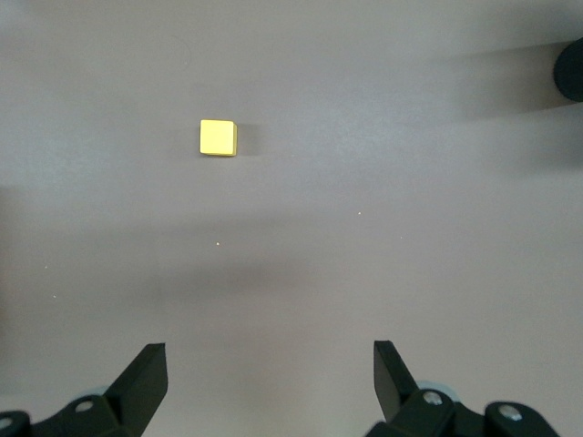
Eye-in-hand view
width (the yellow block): 2 inches
